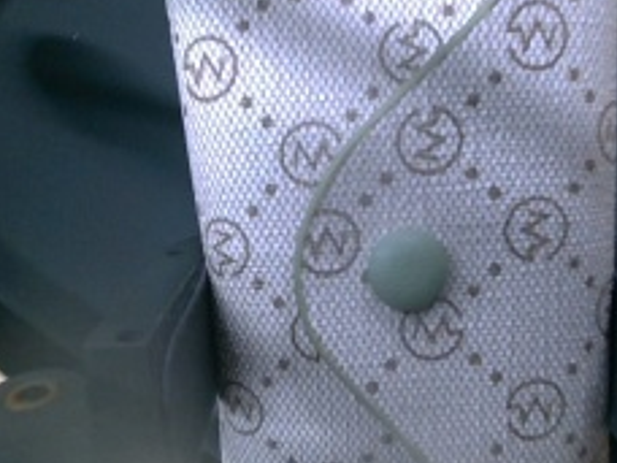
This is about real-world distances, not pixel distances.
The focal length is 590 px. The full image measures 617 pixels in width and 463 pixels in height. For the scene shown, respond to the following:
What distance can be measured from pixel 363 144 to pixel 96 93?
0.162 metres

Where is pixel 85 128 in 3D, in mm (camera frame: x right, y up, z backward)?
(-77, 36, -210)

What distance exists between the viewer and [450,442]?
79 millimetres

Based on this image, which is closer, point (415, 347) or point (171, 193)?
point (415, 347)

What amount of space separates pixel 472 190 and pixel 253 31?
0.033 metres

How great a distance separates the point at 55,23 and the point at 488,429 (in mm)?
213

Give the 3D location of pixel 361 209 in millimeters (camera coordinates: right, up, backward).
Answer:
(7, 3, -75)

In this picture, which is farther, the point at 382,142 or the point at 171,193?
the point at 171,193

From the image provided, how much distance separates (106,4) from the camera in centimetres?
21.0

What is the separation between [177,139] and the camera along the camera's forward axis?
18.9 cm

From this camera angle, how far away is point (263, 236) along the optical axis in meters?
0.078

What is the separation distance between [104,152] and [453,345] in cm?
16.1

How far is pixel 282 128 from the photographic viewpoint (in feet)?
0.243

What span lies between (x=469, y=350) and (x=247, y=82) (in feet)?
0.147

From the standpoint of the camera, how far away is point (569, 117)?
7.0cm

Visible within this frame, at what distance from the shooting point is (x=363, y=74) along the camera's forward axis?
2.82 inches

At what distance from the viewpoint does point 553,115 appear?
0.070 metres

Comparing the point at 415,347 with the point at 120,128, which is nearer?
the point at 415,347

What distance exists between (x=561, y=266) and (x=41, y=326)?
0.188 m

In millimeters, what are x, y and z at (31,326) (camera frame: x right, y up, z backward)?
(-97, -33, -212)

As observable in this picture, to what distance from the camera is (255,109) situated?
0.074 m
